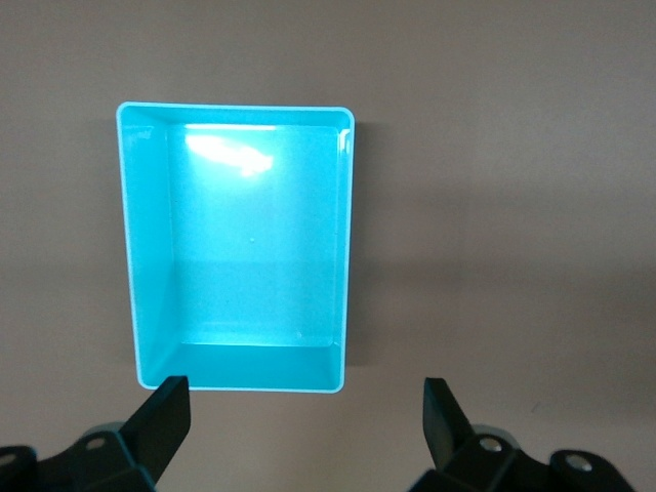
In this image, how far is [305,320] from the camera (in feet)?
1.830

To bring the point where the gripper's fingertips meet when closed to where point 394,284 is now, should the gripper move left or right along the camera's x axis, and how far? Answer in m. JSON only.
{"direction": "right", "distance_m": 0.097}

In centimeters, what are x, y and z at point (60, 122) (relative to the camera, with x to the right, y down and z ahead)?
(-34.1, -16.1, 49.6)

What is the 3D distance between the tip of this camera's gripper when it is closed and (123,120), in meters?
0.372

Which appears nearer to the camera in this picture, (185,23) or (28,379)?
(185,23)

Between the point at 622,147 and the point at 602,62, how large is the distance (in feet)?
0.364

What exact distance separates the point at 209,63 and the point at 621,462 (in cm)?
83.7

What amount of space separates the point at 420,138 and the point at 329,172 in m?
0.124

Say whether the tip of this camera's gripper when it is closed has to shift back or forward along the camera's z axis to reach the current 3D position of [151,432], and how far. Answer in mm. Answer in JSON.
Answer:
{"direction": "back", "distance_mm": 43}

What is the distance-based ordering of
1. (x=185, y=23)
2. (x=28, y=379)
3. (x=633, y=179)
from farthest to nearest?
1. (x=28, y=379)
2. (x=633, y=179)
3. (x=185, y=23)

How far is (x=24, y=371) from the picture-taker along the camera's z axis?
0.567 m

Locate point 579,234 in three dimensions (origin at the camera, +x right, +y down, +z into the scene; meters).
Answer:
(0.339, -0.022, 0.538)

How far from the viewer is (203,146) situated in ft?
1.654

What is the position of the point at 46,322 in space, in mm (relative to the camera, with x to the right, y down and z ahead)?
(-399, 101, 552)

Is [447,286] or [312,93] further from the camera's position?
[447,286]

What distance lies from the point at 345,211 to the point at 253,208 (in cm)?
14.7

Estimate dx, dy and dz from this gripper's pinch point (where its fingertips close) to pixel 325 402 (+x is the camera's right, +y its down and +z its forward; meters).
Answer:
(0.002, 0.163, 0.422)

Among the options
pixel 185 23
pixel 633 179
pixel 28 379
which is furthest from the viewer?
pixel 28 379

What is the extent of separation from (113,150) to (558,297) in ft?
2.076

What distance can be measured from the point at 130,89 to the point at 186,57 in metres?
0.080

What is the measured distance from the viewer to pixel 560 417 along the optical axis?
1.967ft

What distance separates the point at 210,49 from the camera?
0.481 meters

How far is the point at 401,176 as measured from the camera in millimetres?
518

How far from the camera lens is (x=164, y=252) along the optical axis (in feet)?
1.671

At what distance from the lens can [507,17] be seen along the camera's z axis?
0.479 meters

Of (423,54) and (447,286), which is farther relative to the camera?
(447,286)

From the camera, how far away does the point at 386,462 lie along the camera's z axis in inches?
24.07
